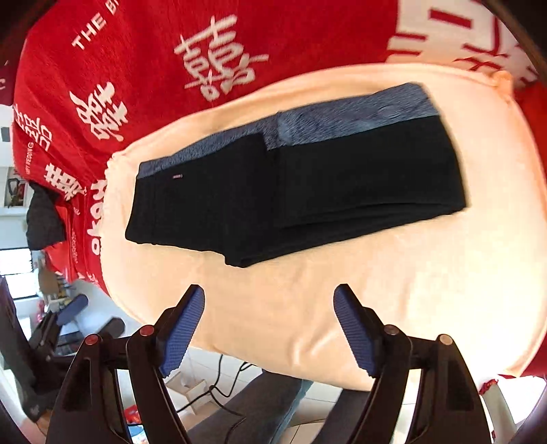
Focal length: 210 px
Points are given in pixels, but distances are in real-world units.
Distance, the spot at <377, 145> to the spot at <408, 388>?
12.2 inches

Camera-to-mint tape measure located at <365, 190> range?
Mint tape measure not visible

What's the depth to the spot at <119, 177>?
19.9 inches

